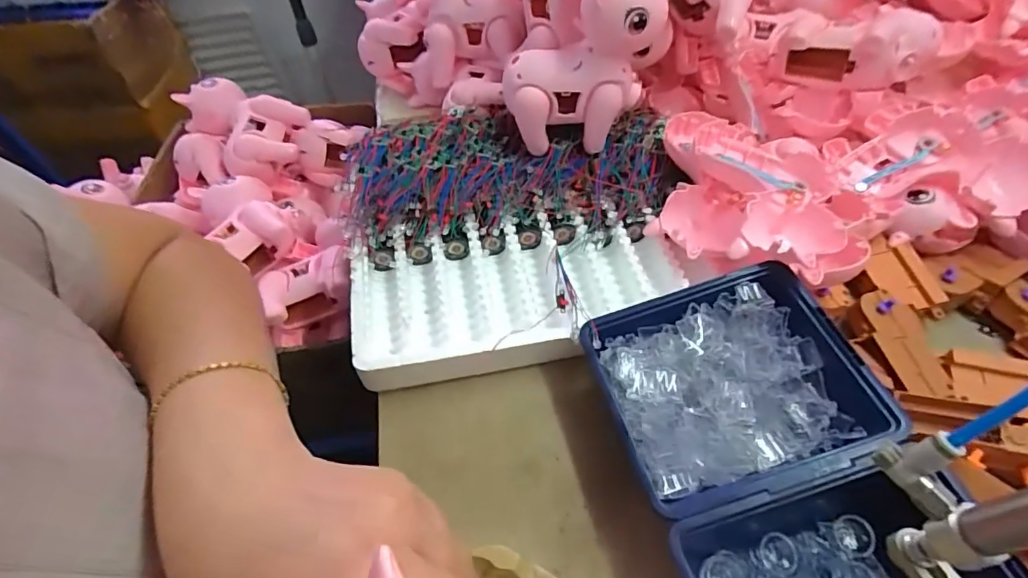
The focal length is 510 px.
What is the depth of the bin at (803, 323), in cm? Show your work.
Edges: (621, 437), (847, 340)
Actual size ≈ 17.4 cm
Size in pixels = √((847 − 621)² + (437 − 340)²) = 246 px
Distance = focal length × actual size / size in pixels = 510 × 17.4 / 246 = 36.1 cm
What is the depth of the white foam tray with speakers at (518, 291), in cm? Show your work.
Edges: (351, 337), (717, 271)
Actual size ≈ 31.9 cm
Size in pixels = √((717 − 351)² + (337 − 271)²) = 372 px
Distance = focal length × actual size / size in pixels = 510 × 31.9 / 372 = 43.7 cm
